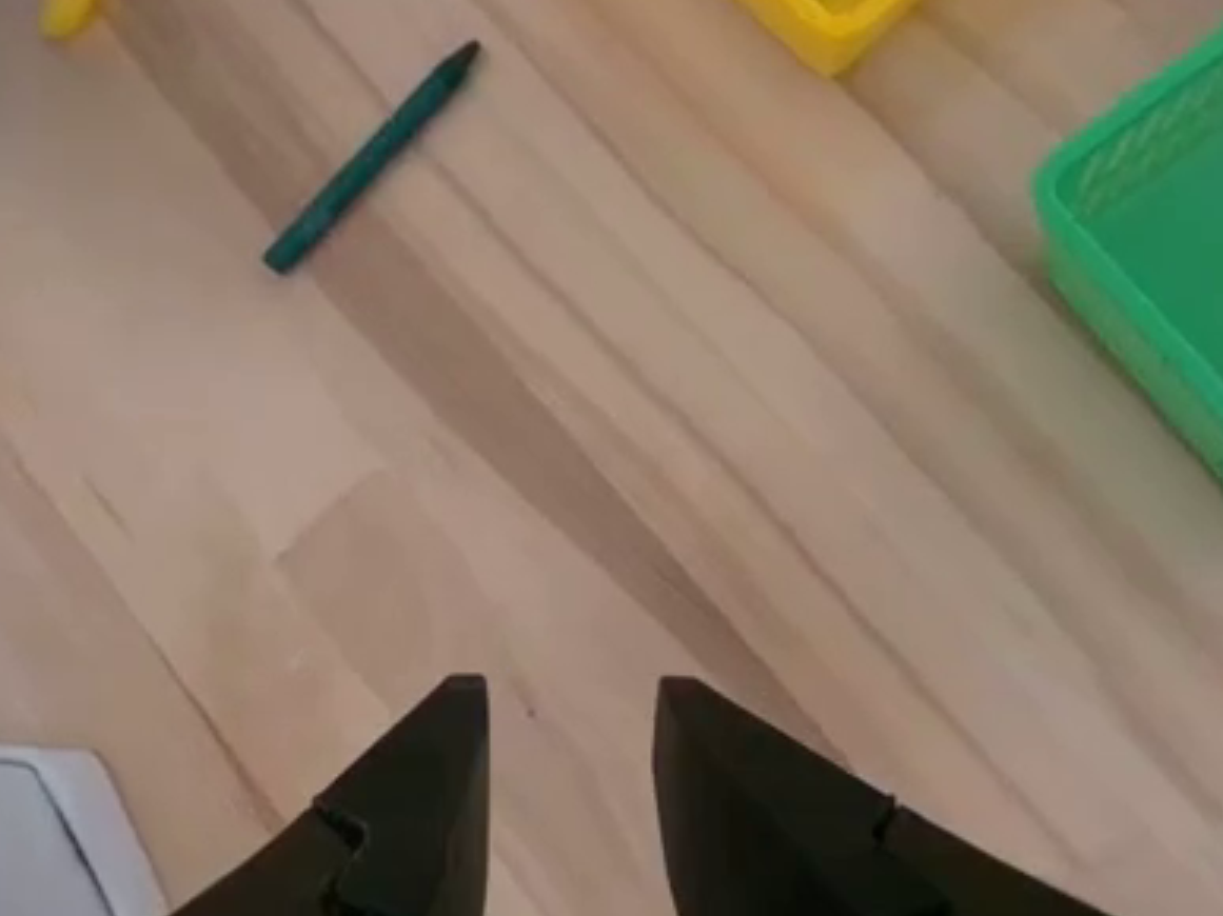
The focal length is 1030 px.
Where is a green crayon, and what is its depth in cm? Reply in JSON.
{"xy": [374, 159], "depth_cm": 30.3}
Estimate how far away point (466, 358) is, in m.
0.297
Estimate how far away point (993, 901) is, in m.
0.061
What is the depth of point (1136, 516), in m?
0.256
